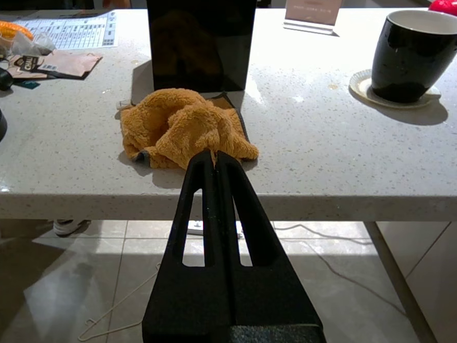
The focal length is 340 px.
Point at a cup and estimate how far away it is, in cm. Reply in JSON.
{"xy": [424, 34], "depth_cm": 38.0}
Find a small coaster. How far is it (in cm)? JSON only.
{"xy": [360, 80], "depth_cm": 48.9}
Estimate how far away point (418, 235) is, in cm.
113.5
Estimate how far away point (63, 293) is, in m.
1.20
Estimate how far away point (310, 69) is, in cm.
52.3
